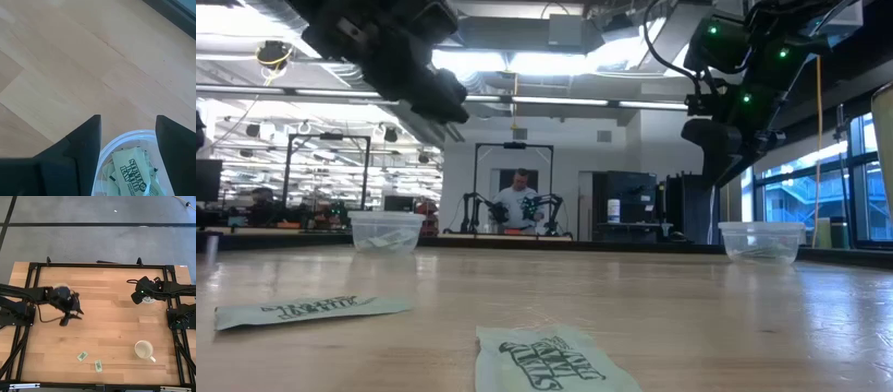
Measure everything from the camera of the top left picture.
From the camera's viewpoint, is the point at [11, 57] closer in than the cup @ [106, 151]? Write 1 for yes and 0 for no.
0
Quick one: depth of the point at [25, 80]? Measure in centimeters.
about 21.8 centimeters
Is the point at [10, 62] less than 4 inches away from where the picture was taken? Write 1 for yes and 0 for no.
0
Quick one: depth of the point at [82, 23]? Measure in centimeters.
about 24.9 centimeters
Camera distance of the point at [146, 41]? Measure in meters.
about 0.254 meters
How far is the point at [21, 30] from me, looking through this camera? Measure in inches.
about 9.3 inches
